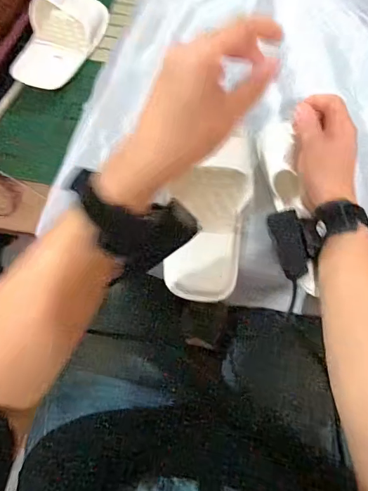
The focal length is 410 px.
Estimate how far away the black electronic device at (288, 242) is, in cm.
42.9
